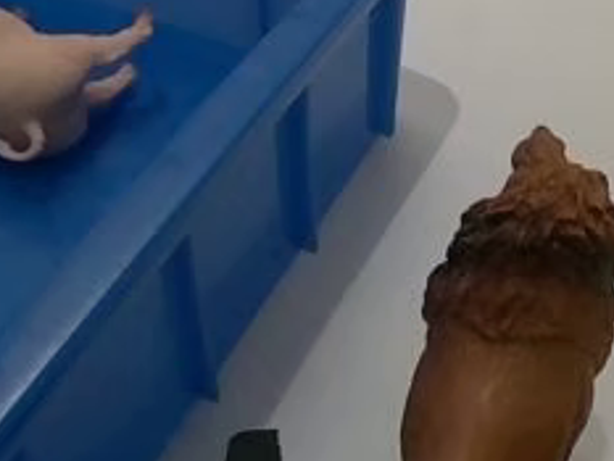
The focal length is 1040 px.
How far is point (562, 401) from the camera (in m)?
0.17
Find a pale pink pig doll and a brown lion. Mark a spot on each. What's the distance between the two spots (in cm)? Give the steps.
Pale pink pig doll: at (9, 85), depth ≈ 24.9 cm
Brown lion: at (523, 304), depth ≈ 17.6 cm
Offset across the image ≈ 12.5 cm
Depth offset = 24.9 − 17.6 = 7.3 cm
Straight-line distance = √(offset across the image² + depth offset²) = √(12.5² + 7.3²) = 14.5 cm
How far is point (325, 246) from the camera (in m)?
0.26
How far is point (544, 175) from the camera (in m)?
0.18
